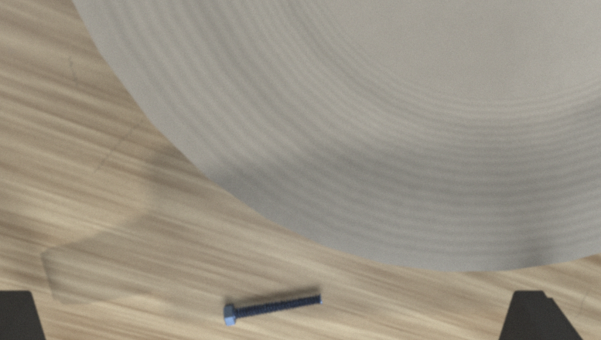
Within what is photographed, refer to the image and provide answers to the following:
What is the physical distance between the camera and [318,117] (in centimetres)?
9.1

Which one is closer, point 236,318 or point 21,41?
point 21,41

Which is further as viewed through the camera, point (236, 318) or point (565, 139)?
point (236, 318)

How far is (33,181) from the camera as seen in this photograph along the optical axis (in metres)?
0.105

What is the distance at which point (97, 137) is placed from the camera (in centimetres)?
10.1

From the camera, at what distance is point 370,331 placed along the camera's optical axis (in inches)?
5.30

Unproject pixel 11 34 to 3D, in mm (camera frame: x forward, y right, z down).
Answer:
(90, -52, -24)

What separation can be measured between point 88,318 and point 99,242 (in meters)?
0.024

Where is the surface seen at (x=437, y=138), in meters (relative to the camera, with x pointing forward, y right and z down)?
(0.098, 0.027, -0.006)

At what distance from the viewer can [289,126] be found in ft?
0.294

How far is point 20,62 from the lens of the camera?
93mm

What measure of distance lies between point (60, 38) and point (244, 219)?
52 millimetres

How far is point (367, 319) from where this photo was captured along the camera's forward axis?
0.132m

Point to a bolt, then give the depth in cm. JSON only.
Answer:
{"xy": [267, 307], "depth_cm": 12.3}

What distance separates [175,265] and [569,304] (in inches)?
4.14

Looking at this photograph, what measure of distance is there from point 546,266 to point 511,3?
2.82 inches

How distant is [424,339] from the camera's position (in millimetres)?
138
